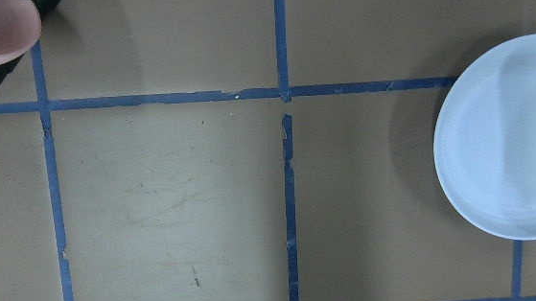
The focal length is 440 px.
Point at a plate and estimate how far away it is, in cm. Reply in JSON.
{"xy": [494, 126], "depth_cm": 44.9}
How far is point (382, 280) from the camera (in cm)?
47.8
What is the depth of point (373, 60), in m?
0.439
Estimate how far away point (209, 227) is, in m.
0.465
